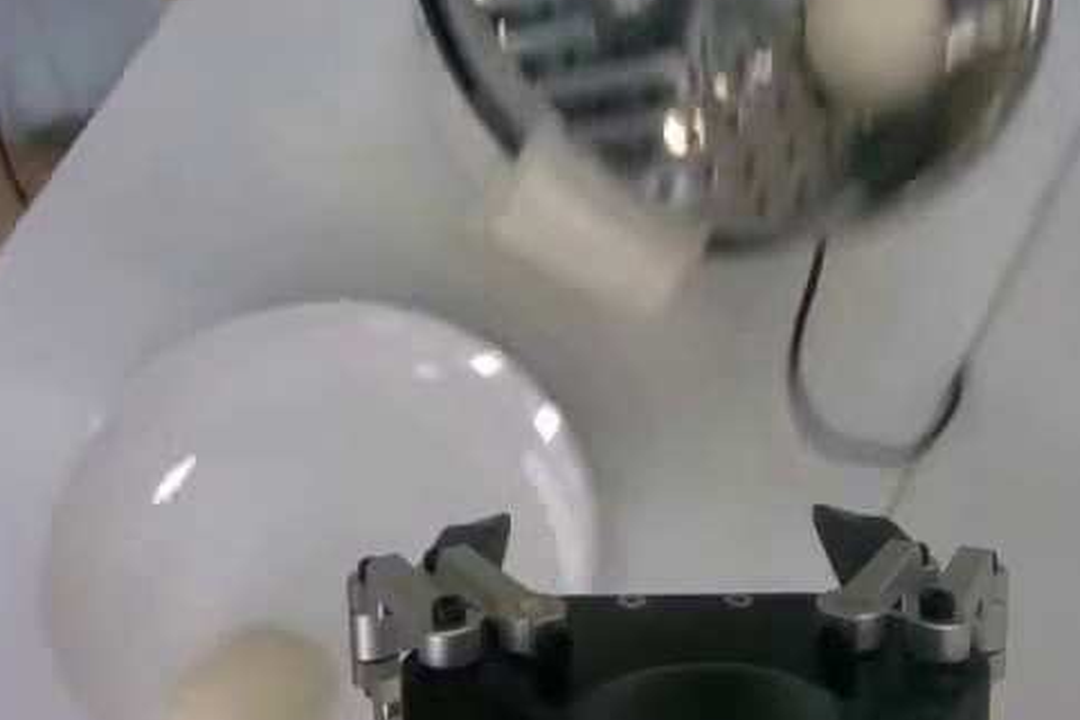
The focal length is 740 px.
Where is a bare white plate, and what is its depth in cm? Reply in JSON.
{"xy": [336, 428], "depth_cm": 45.4}
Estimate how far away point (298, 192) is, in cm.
44.8
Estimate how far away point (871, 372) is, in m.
0.575
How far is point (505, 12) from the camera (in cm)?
33.6
